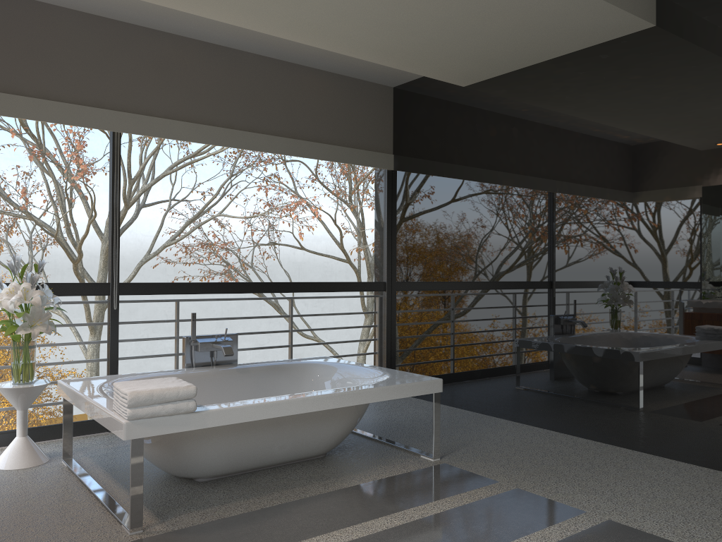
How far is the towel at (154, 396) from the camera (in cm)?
295.6
